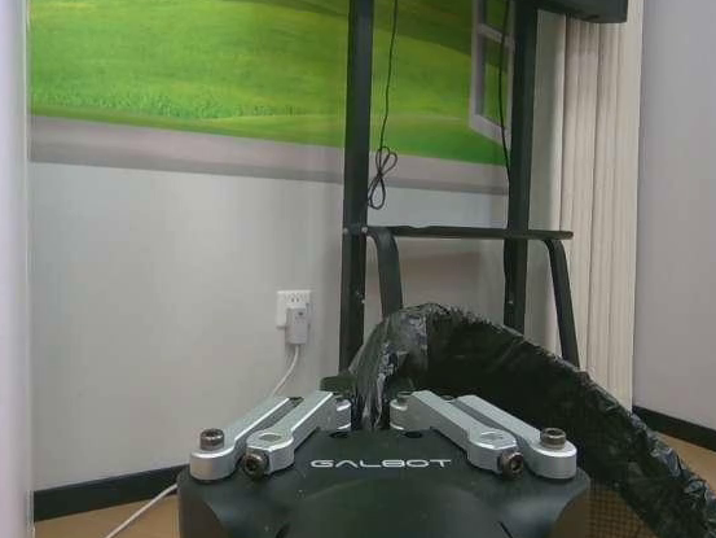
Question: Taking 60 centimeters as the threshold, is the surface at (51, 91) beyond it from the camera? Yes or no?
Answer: yes

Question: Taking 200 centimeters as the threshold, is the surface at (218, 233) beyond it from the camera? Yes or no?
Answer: no

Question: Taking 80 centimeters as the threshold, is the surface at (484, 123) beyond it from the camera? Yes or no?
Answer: yes

